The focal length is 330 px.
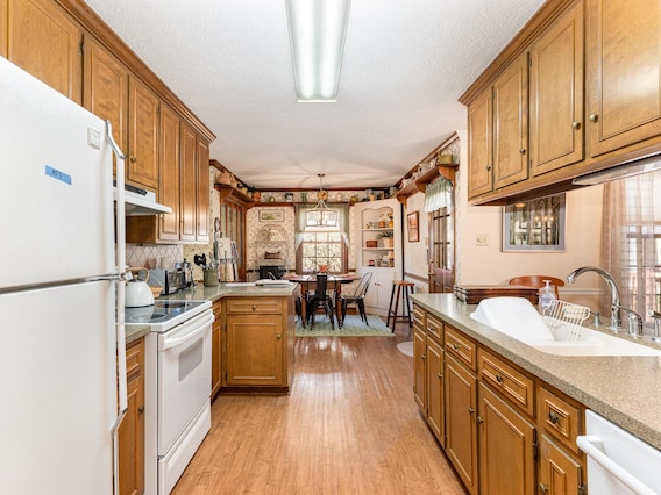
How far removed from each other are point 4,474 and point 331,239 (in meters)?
6.17

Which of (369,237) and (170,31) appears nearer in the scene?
(170,31)

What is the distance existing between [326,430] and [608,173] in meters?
2.23

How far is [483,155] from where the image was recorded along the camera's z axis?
232 centimetres

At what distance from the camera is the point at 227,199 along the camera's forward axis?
5281mm

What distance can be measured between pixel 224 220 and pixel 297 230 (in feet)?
5.98

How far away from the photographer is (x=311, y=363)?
12.2 feet

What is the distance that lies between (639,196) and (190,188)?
4.22m

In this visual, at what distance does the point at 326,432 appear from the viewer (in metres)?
2.33

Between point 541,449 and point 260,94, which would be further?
point 260,94

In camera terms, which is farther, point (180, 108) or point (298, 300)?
point (298, 300)

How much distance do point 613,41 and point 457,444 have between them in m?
1.95

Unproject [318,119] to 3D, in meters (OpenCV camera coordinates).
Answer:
(-0.12, -1.19, 3.07)

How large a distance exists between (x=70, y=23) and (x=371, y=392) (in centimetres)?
322

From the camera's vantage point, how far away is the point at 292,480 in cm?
185

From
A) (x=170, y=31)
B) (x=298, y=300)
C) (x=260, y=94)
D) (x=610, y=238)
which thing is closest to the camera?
(x=170, y=31)

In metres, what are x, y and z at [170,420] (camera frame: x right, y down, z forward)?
(-0.85, 0.92, 1.73)

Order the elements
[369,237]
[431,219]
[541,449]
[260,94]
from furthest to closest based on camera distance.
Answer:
[369,237] → [431,219] → [260,94] → [541,449]

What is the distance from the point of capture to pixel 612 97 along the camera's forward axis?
51.1 inches

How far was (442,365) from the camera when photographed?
1.99 m

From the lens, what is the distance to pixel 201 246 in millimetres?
4153

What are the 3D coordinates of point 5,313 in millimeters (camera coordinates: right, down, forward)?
(-724, 146, 713)

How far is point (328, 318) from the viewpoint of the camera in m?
5.93
